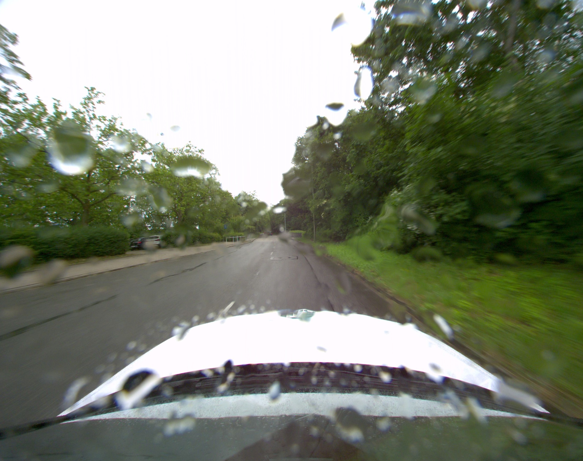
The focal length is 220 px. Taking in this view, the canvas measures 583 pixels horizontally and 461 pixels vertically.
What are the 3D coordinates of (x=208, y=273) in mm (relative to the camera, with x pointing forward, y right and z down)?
(8331, -3315, 1673)

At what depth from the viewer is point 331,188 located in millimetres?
23002

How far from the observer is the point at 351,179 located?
16.8m

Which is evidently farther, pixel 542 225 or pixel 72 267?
pixel 72 267

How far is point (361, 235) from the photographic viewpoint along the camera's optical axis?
14964 mm

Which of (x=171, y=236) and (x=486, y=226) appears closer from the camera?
(x=486, y=226)

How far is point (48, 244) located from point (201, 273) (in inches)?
396

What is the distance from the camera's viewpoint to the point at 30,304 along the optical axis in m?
5.38

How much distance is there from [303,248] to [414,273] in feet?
45.7

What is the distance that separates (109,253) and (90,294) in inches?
469

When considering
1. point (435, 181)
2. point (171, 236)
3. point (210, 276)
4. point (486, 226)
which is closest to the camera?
point (486, 226)

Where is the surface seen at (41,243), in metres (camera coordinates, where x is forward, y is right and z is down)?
(11.17, -13.02, 0.71)

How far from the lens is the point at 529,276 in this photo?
4267 millimetres

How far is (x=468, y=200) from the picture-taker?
606 centimetres

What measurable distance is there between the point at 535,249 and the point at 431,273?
2381mm

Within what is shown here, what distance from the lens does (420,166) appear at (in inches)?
236

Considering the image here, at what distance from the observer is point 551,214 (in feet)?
16.3

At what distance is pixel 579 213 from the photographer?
4.52m

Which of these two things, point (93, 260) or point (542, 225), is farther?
point (93, 260)

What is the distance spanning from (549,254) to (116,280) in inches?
504

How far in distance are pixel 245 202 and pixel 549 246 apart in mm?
64171

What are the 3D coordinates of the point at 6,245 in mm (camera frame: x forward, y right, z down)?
(10669, -14161, 773)

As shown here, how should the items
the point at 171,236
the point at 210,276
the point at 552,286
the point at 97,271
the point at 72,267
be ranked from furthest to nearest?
the point at 171,236 → the point at 72,267 → the point at 97,271 → the point at 210,276 → the point at 552,286
